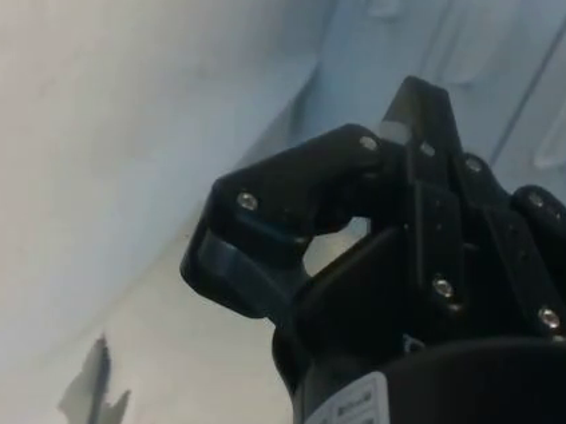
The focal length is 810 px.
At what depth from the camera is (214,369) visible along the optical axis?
760 mm

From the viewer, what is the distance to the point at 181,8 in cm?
49.7

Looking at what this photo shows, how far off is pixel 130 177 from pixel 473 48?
245mm

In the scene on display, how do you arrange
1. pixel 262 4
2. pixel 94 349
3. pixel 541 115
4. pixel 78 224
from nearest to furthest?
pixel 541 115 < pixel 262 4 < pixel 78 224 < pixel 94 349

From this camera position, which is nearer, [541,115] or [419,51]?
[541,115]

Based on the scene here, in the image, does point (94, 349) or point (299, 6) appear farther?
point (94, 349)

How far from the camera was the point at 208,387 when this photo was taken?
0.774 metres

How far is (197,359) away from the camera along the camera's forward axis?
2.410ft

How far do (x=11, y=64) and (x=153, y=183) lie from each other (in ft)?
0.431

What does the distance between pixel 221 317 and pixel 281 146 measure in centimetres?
18.4

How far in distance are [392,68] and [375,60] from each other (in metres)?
0.018

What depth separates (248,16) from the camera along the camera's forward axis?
522 millimetres

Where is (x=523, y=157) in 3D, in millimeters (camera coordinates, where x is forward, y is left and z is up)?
(420, -125, 28)

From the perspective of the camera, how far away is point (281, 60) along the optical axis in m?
0.553

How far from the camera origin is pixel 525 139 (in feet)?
1.371

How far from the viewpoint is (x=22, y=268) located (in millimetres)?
567

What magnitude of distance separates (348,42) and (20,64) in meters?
0.205

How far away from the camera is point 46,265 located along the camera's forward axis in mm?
575

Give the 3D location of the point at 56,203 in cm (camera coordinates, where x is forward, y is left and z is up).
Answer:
(54.6, 14.9, 0.5)

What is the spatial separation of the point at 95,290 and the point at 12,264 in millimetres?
66

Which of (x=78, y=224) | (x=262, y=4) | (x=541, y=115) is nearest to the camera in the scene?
(x=541, y=115)

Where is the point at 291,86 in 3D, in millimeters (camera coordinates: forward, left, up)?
(563, -6, 87)

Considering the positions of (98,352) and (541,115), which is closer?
(541,115)
